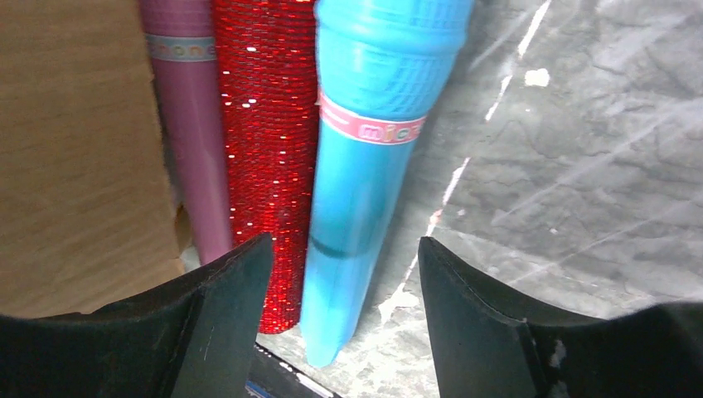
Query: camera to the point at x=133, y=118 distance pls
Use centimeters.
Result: approx. 12.4 cm
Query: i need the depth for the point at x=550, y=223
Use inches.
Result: approx. 5.6 in
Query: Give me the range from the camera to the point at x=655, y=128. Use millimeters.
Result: approx. 113 mm
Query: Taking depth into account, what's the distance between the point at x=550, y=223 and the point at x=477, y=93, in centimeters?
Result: approx. 5.9 cm
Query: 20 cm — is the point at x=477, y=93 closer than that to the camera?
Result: yes
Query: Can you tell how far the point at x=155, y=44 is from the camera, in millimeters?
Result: approx. 127 mm
